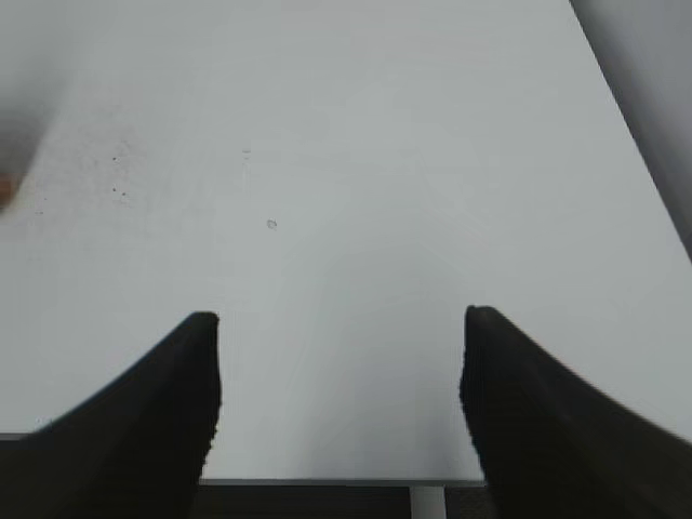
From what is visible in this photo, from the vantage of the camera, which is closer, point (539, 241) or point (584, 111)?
point (539, 241)

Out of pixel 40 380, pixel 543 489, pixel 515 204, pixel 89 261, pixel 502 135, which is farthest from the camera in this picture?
pixel 502 135

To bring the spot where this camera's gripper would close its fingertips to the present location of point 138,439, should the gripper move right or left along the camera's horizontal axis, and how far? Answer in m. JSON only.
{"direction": "left", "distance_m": 0.029}

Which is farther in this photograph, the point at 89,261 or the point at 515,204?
the point at 515,204

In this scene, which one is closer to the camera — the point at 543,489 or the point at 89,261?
the point at 543,489

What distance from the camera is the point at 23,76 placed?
51.5cm

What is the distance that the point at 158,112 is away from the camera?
490 millimetres

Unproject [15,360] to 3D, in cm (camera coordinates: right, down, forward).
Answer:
(-21.5, 7.8, 34.5)

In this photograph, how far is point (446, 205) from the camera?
1.421 ft

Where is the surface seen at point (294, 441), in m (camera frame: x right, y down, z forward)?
(-0.032, 0.121, 0.320)

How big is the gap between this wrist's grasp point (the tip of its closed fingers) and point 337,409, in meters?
0.23

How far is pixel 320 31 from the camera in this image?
0.57m

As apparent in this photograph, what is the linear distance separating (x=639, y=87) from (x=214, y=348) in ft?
1.90

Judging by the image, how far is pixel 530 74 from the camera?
0.54 metres

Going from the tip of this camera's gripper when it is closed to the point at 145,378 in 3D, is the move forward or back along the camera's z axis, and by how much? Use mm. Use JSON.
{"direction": "back", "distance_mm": 33}

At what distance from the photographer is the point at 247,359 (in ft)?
1.15

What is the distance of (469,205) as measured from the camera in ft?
1.42

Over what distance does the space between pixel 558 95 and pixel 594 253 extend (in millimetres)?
188

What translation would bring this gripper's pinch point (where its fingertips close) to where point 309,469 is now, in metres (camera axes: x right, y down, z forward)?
(-0.021, 0.109, 0.190)

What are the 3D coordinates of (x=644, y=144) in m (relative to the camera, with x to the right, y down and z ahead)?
(0.298, -0.096, 0.539)

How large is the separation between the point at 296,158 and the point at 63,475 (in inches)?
16.11

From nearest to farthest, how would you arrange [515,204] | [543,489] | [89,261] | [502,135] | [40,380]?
[543,489] < [40,380] < [89,261] < [515,204] < [502,135]

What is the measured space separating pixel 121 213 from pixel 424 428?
0.28 m

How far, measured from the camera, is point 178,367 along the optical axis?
0.09 metres

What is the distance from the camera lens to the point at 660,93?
1.732ft

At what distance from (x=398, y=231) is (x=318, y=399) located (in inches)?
5.75

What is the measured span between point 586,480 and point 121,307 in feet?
1.18
